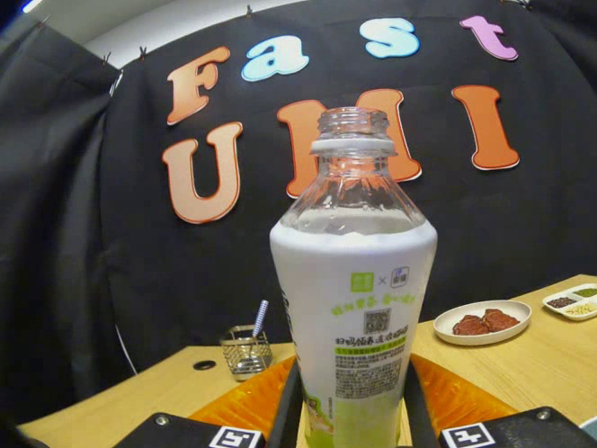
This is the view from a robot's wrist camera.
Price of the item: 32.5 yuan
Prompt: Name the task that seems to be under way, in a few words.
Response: Gripping an open bottle

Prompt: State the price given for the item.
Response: 32.5 yuan

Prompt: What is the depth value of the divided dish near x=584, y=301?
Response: 0.303 m

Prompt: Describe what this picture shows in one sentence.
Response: A gripper's view of an open, labelled plastic bottle between its orange fingers, with a wooden table holding dishes and a small wire basket behind it, and a black curtain decorated with colourful letters.

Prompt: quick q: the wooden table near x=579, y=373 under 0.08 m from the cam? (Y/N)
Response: N

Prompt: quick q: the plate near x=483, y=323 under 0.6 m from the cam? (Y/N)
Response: Y

